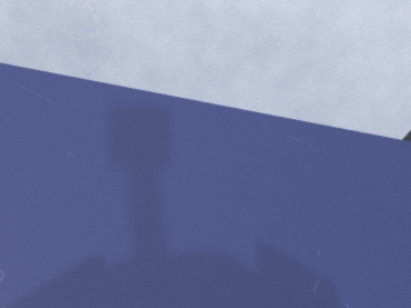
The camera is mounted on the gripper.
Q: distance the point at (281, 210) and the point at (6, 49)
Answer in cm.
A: 36.3 cm
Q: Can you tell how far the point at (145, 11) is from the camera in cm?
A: 46.4 cm
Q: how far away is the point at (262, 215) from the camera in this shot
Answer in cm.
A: 24.5 cm
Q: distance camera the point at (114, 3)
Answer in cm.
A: 45.5 cm
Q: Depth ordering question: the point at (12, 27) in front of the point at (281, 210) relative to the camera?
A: No
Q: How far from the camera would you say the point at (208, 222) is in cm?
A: 23.1 cm
